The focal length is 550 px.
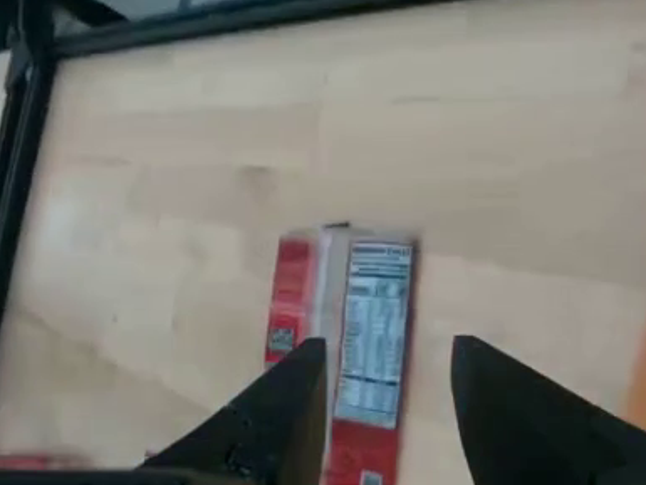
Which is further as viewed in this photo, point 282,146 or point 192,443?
point 282,146

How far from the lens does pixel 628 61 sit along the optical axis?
0.886 ft

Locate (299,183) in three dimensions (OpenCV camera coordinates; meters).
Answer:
(-0.016, -0.042, 0.390)

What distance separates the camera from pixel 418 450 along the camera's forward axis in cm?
30.1

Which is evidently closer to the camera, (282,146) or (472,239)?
(472,239)

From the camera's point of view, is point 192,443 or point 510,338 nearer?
point 192,443

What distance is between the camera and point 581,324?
0.860 ft

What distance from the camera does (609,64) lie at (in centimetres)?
27.5

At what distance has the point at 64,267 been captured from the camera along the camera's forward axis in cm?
56.8

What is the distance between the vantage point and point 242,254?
1.358ft

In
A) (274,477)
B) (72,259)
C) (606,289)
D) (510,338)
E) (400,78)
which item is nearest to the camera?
(274,477)

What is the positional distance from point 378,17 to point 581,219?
19.6 cm

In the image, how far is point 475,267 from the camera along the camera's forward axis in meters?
0.300

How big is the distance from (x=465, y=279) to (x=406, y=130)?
103mm

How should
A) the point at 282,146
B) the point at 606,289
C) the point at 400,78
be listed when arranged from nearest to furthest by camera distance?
the point at 606,289 < the point at 400,78 < the point at 282,146

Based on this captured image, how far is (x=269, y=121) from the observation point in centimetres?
42.0

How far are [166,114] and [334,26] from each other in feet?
0.622

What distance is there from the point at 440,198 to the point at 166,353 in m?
0.263

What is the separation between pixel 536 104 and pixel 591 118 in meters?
0.031

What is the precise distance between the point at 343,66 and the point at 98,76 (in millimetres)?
333

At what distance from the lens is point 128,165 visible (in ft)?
1.733

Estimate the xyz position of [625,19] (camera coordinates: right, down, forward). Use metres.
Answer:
(0.153, -0.113, 0.275)

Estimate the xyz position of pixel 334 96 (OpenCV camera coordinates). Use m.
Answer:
(0.009, -0.102, 0.384)
